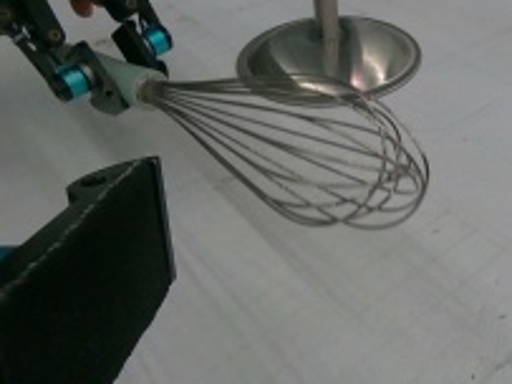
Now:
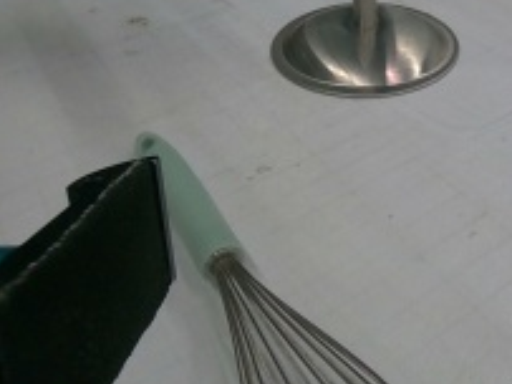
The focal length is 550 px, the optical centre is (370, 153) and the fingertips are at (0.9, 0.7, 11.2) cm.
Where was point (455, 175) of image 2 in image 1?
[418, 175]
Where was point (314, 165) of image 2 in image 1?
[280, 172]
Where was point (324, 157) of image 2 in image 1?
[289, 164]
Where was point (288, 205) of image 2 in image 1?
[254, 212]
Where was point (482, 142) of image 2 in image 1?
[445, 143]
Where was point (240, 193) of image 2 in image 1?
[206, 203]
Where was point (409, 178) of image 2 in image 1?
[374, 180]
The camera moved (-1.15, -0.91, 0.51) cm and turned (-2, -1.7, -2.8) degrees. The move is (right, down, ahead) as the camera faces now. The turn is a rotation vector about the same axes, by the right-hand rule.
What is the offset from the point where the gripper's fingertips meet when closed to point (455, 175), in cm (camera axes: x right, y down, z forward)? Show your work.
Same point in image 1: (418, 175)
Lens distortion: small
Corrected for the turn = (418, 175) rotated by (2, 1.7, 2.8) degrees = (434, 159)
Shift in x = 434 - 455 = -21 px
Pixels from centre = 434 - 370 = 64 px
Depth = (focal length × move right - pixels from centre × move ahead) / shift = (550 × (-1.15) - 64 × 0.51) / (-21) = (-632.5 - 32.64) / (-21) = -665.14 / (-21) = 31.7 cm
Right of the camera = (x - centre x) × depth / focal length = (455 - 370) × 31.7 / 550 = 4.9 cm
Down from the camera = (y - centre y) × depth / focal length = (175 - 153) × 31.7 / 550 = 1.3 cm
From the fingertips = (right, down, depth) - fingertips = (4.9, 1.3, 31.7) - (0.9, 0.7, 11.2) = (4.0, 0.6, 20.5) cm
If I closed now, would that point be between the fingertips? no
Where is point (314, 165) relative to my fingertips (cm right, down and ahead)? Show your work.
Same point in image 1: (280, 172)
Lens distortion: small
Corrected for the turn = (280, 172) rotated by (2, 1.7, 2.8) degrees = (296, 149)
Shift in x = 296 - 314 = -18 px
Pixels from centre = 296 - 370 = -74 px
Depth = (focal length × move right - pixels from centre × move ahead) / shift = (550 × (-1.15) - (-74) × 0.51) / (-18) = (-632.5 - (-37.74)) / (-18) = -594.76 / (-18) = 33.0 cm
Right of the camera = (x - centre x) × depth / focal length = (314 - 370) × 33.0 / 550 = -3.4 cm
Down from the camera = (y - centre y) × depth / focal length = (165 - 153) × 33.0 / 550 = 0.7 cm
From the fingertips = (right, down, depth) - fingertips = (-3.4, 0.7, 33.0) - (0.9, 0.7, 11.2) = (-4.3, 0.0, 21.8) cm
If I closed now, would that point be between the fingertips? no
